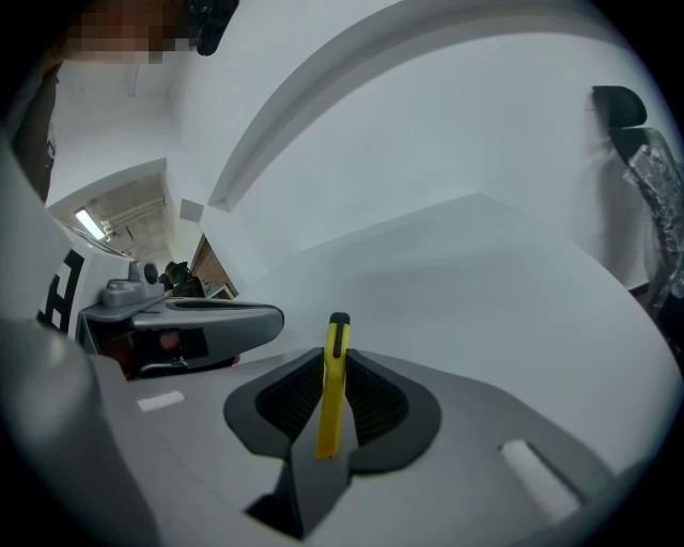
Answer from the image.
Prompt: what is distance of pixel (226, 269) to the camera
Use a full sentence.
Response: Pixel (226, 269) appears at a camera distance of 57 inches.

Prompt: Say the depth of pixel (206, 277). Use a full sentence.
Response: The estimated depth of pixel (206, 277) from the camera is 103 inches.

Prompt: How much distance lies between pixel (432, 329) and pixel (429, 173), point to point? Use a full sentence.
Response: The estimated distance from pixel (429, 173) to pixel (432, 329) is 24 inches.

